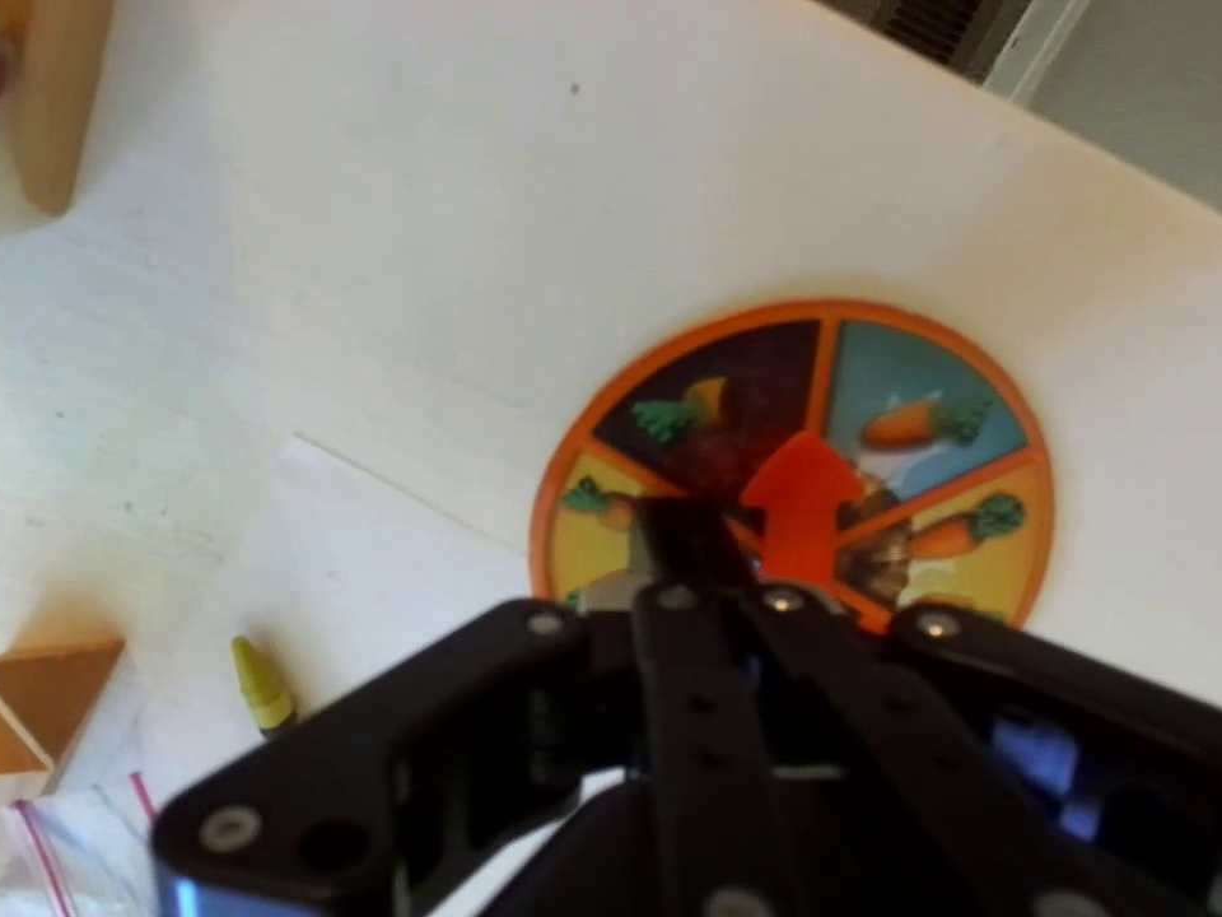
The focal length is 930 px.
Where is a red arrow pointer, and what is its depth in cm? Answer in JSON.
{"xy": [802, 482], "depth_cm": 16.5}
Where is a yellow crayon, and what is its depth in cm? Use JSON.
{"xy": [265, 692], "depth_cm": 18.0}
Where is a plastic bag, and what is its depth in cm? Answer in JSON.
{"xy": [43, 857], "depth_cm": 15.8}
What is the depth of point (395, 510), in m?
0.171
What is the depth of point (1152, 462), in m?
0.166
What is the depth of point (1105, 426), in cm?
16.3
